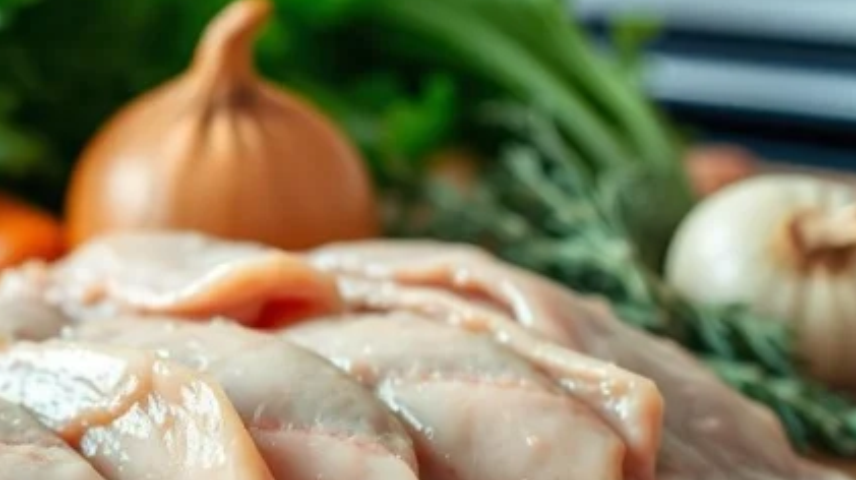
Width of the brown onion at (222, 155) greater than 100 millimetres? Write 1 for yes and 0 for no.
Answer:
0
